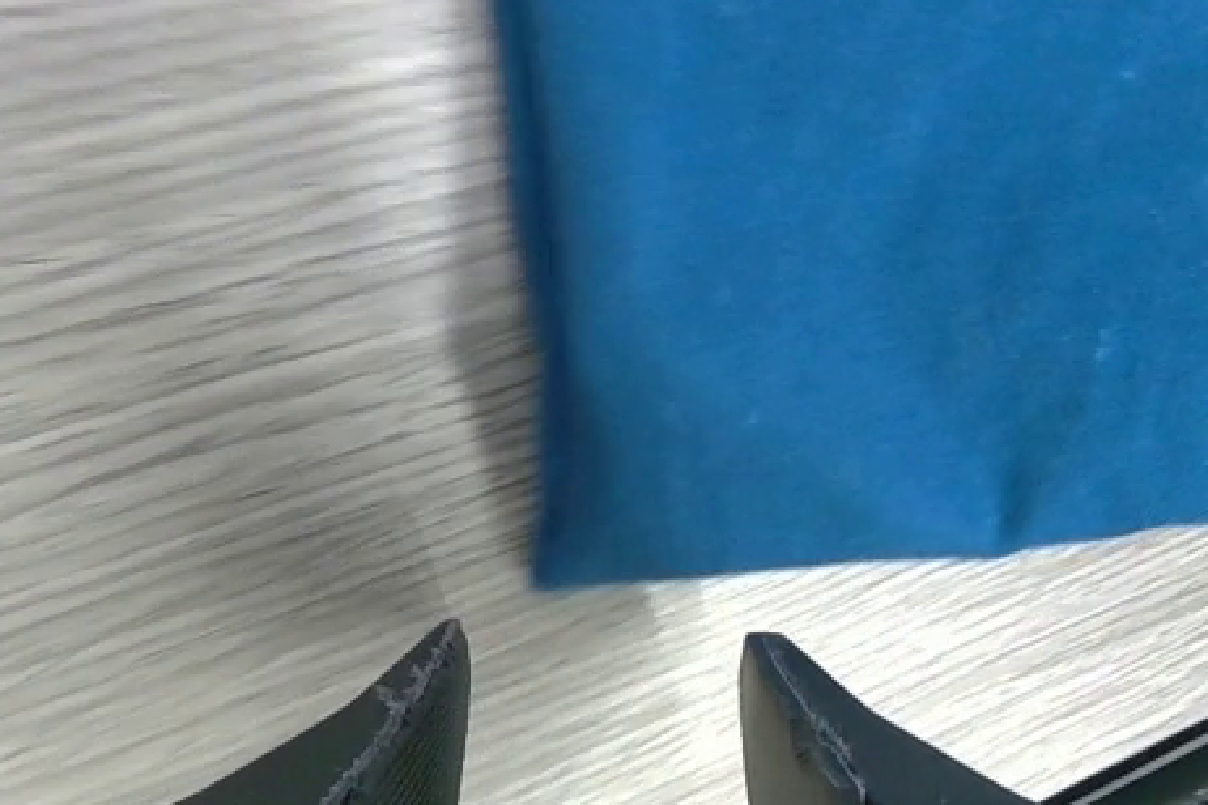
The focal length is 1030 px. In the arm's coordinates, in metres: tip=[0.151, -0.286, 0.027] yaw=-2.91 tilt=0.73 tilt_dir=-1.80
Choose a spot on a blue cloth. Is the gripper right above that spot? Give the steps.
Blue cloth: pixel (973, 228)
Spot straight below the gripper: (574, 626)
Offset right in the picture ≈ 0.066 m
Offset up in the picture ≈ 0.062 m
Picture right, in the arm's axes = (cos(yaw), sin(yaw)) = (cos(-2.91), sin(-2.91)) = (-0.973, -0.230)
Picture up, in the arm's axes = (-sin(yaw), cos(yaw)) = (0.230, -0.973)
Move = offset right * picture right + offset up * picture up = 0.066 * (-0.973, -0.230) + 0.062 * (0.230, -0.973) = (-0.050, -0.076) m
Goal = tip + move = (0.151, -0.286) + (-0.050, -0.076) = (0.101, -0.362) m
Distance to move = sqrt((-0.050)^2 + (-0.076)^2) = 0.091 m
Lined up (within 0.02 m)? 0.091 >= 0.02, so no
